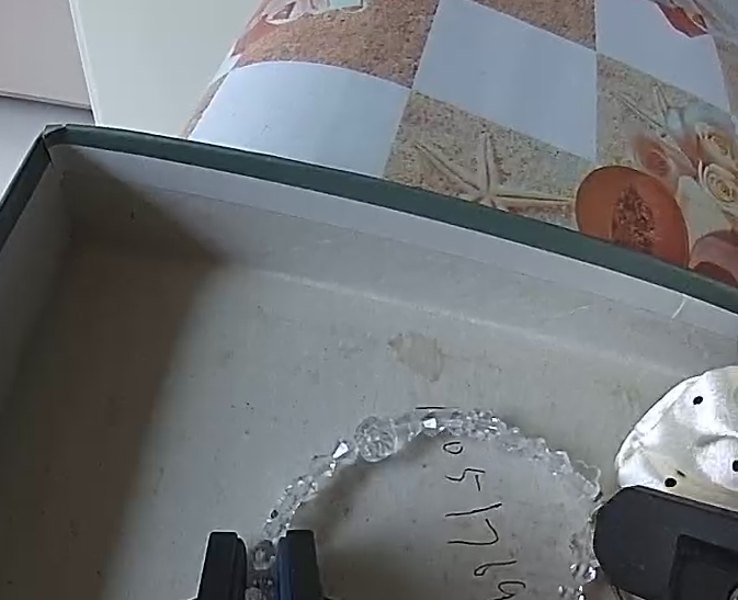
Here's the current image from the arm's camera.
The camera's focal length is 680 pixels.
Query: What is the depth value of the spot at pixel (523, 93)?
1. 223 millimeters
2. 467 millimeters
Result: 1. 223 millimeters
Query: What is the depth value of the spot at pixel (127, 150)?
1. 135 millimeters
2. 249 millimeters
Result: 1. 135 millimeters
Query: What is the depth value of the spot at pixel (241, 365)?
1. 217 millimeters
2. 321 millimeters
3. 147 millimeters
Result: 3. 147 millimeters
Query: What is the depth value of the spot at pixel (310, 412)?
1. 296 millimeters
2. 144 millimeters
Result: 2. 144 millimeters
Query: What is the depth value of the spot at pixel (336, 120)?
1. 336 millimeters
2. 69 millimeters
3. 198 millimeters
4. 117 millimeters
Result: 3. 198 millimeters
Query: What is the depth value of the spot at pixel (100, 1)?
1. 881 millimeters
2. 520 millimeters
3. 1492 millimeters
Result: 2. 520 millimeters
